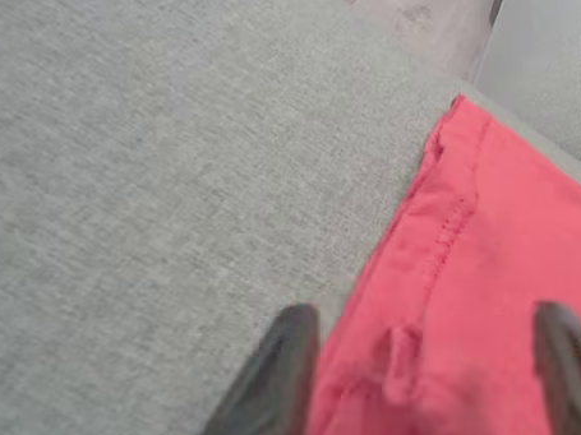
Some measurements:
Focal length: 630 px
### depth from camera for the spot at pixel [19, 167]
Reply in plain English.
14.4 cm, roughly.

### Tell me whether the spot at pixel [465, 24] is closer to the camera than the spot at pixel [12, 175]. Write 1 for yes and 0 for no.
0

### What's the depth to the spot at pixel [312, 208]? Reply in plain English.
17.0 cm from the camera.

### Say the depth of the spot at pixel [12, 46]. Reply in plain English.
About 17.1 cm from the camera.

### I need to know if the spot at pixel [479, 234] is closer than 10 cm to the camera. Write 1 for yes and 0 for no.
0

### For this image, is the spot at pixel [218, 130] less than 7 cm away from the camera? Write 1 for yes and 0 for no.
0

